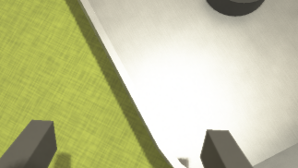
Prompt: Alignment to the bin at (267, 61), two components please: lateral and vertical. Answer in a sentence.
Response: 117 millimeters to the right and 15 millimeters up should do it.

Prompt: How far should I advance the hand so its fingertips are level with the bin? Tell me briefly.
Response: Around 100 millimeters forward.

